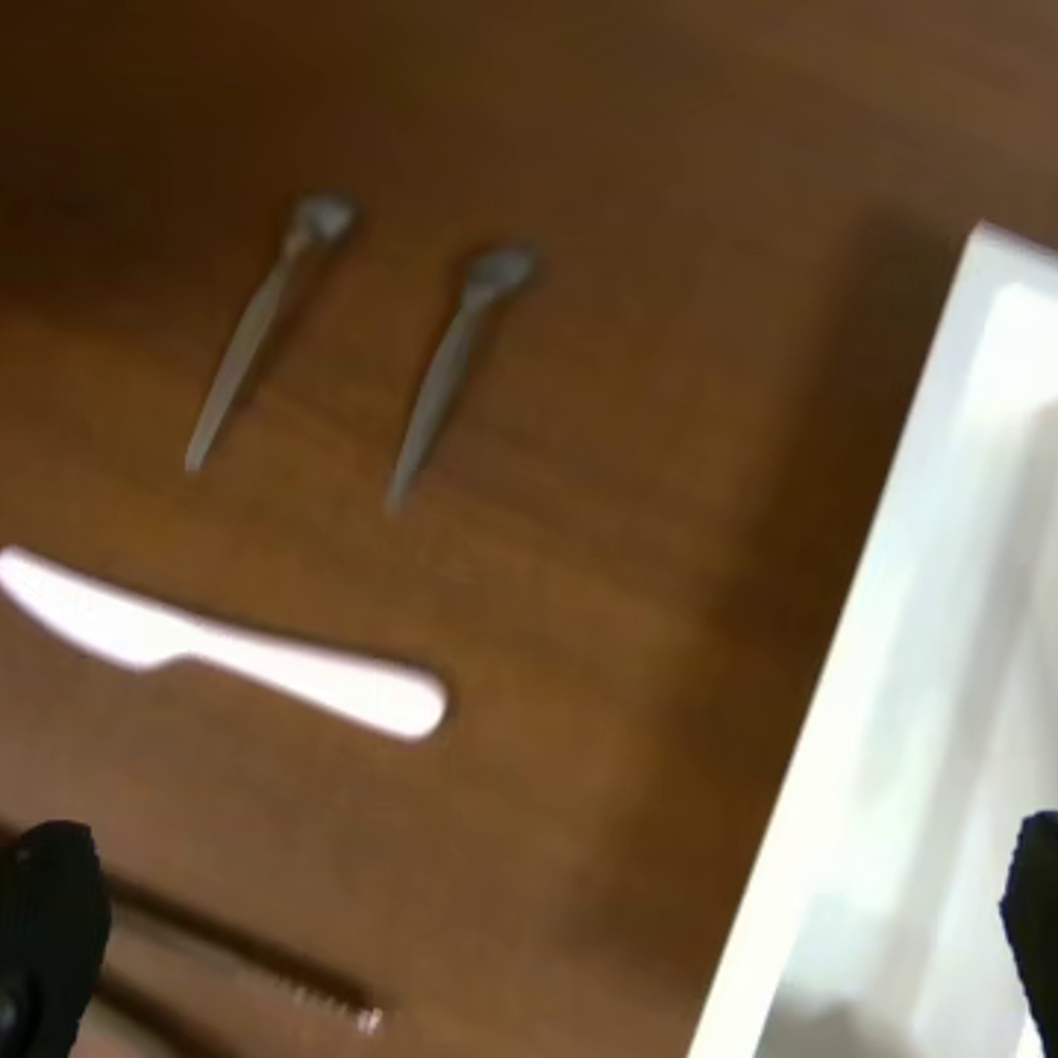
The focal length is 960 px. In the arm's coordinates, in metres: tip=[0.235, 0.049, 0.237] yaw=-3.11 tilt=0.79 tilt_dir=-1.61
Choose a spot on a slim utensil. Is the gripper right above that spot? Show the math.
Slim utensil: pixel (321, 210)
Spot straight below the gripper: (508, 865)
Gap right in the picture ≈ -0.088 m
Gap up in the picture ≈ 0.263 m
Picture right, in the arm's axes = (cos(yaw), sin(yaw)) = (cos(-3.11), sin(-3.11)) = (-1.000, -0.032)
Picture up, in the arm's axes = (-sin(yaw), cos(yaw)) = (0.032, -1.000)
Move = gap right * picture right + gap up * picture up = -0.088 * (-1.000, -0.032) + 0.263 * (0.032, -1.000) = (0.096, -0.260) m
Goal = tip + move = (0.235, 0.049) + (0.096, -0.260) = (0.331, -0.211) m
Distance to move = sqrt(0.096^2 + (-0.260)^2) = 0.277 m
Lined up (within 0.02 m)? 0.277 >= 0.02, so no
